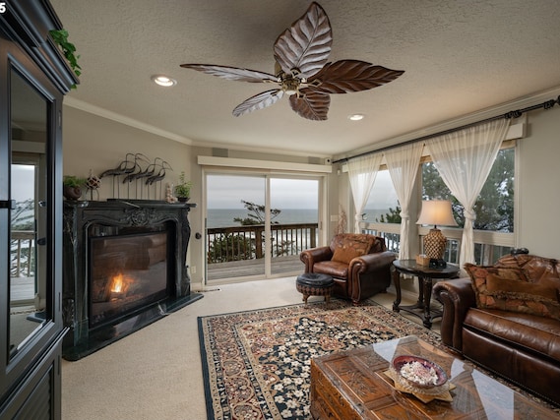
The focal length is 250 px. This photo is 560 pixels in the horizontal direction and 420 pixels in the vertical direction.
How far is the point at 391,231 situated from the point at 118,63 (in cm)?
407

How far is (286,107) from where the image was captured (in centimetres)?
268

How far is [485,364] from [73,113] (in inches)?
172

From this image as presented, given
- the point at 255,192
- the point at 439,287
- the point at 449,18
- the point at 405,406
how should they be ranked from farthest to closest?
the point at 255,192 → the point at 439,287 → the point at 449,18 → the point at 405,406

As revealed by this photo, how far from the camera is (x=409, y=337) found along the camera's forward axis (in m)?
1.88

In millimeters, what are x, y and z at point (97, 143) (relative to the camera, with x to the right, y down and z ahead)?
(-2023, -741, 2745)

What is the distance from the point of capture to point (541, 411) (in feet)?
3.83

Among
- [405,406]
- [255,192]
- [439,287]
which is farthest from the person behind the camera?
[255,192]

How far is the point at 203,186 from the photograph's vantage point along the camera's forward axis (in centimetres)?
404

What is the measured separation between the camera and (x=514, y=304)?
2.06 m

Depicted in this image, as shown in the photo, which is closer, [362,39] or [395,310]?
[362,39]

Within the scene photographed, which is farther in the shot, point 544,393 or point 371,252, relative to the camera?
point 371,252

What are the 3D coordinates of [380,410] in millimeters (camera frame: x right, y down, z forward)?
(459, 922, 1158)

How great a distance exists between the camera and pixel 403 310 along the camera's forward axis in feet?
10.4

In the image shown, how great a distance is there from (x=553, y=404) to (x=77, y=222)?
13.1ft

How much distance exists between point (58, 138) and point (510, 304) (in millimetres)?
3173

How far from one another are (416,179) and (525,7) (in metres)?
2.49

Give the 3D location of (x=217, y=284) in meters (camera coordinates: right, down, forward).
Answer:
(-1.07, 1.27, 4.23)

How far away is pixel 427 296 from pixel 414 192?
1.54m

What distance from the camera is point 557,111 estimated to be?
236 cm

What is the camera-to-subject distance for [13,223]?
75cm

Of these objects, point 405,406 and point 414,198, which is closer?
point 405,406

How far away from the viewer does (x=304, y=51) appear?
50.7 inches
